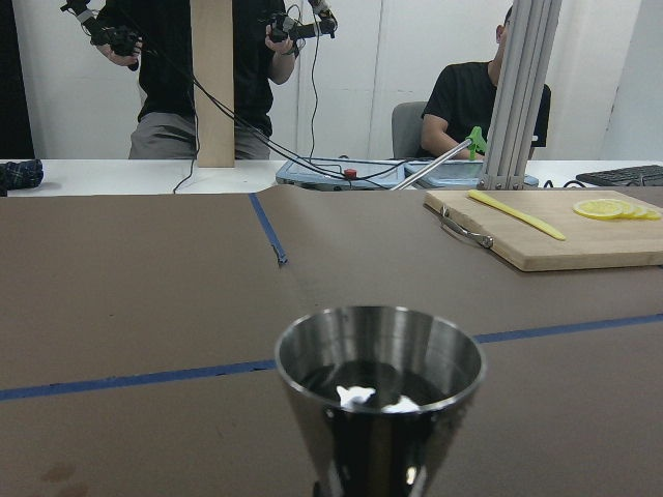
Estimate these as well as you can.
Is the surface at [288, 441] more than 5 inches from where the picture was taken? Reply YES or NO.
YES
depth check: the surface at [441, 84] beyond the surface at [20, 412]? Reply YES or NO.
YES
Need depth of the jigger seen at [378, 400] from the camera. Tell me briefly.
It's 5.4 inches away.
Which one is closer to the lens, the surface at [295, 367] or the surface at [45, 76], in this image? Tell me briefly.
The surface at [295, 367] is in front.
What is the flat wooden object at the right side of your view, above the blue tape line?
A cutting board
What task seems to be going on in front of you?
Preparing a drink
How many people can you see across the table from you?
There are two people.
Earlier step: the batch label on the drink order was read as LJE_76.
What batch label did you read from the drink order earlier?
The batch label was LJE_76.
